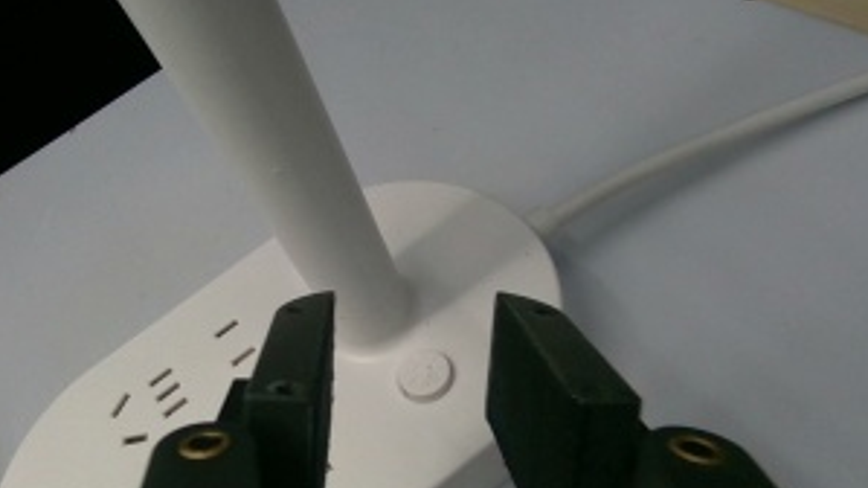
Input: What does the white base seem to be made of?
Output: It seems to be made of smooth plastic.
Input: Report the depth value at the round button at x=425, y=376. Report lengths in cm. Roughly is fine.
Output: 16 cm
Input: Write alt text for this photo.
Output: Two black gripper fingers reach toward a round button on a white base with a post, outlet slots and a cable.
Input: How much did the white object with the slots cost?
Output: Can't tell from the photo.
